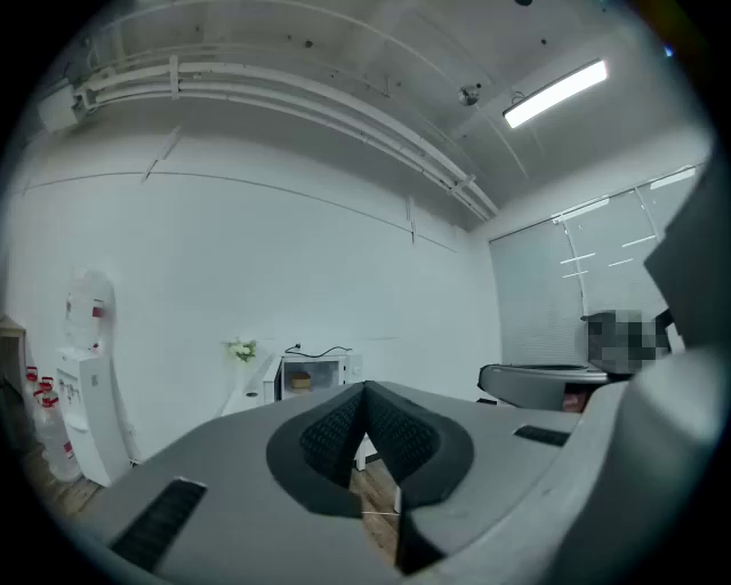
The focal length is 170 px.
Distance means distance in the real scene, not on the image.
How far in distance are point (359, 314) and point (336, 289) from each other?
0.883ft

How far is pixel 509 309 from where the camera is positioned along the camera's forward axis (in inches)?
80.53

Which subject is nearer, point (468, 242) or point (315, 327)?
point (315, 327)

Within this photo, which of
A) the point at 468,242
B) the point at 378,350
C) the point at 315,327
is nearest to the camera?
the point at 315,327

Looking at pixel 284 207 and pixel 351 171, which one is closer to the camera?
pixel 284 207

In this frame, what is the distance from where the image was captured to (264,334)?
99.5 cm

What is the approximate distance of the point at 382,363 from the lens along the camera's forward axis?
1.378 metres

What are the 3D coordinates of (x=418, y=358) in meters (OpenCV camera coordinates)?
(0.506, 0.648, 1.588)

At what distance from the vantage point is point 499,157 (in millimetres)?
2001

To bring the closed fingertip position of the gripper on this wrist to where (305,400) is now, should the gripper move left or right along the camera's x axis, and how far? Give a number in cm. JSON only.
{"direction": "left", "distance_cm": 4.2}

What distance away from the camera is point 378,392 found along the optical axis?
0.093 m

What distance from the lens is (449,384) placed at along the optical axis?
5.791ft

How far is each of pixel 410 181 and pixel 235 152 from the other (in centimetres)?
208.2

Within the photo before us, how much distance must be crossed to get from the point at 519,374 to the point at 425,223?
2256 mm

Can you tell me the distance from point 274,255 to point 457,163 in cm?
278.0

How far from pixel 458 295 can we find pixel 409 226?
3.624 feet

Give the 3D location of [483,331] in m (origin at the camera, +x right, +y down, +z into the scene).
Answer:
(1.763, 0.602, 2.281)

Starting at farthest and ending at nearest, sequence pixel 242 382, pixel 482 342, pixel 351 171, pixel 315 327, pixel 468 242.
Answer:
pixel 468 242, pixel 482 342, pixel 351 171, pixel 315 327, pixel 242 382

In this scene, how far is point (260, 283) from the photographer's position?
40.81 inches

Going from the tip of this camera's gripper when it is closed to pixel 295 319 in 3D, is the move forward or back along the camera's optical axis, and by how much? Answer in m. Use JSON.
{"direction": "forward", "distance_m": 1.000}

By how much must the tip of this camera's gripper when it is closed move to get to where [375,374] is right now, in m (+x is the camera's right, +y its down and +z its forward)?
(0.061, 0.620, 1.222)

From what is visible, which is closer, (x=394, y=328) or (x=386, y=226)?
(x=394, y=328)

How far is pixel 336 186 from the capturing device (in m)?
1.480

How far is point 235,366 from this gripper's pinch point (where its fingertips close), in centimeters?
112.7

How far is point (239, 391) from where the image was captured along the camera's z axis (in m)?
0.796

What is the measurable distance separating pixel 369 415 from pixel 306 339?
1135 mm

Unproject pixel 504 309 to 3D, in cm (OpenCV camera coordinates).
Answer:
(199.3, 24.7, 211.2)
